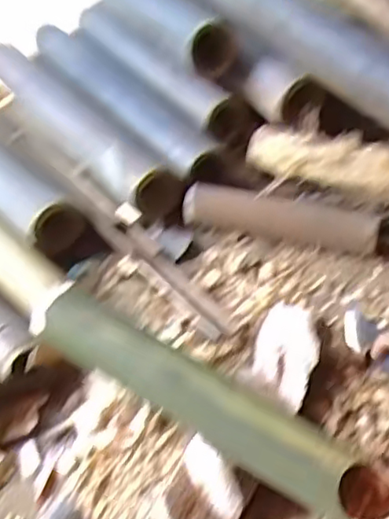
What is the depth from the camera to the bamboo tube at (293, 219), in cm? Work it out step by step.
Edge pixels: (183, 202), (378, 234)
Physical size across the line of sight ≈ 24.2 cm
Apparent size = √((378 − 183)² + (234 − 202)²) = 198 px
Focal length ≈ 630 px
Depth = focal length × physical size / apparent size = 630 × 24.2 / 198 = 77.0 cm
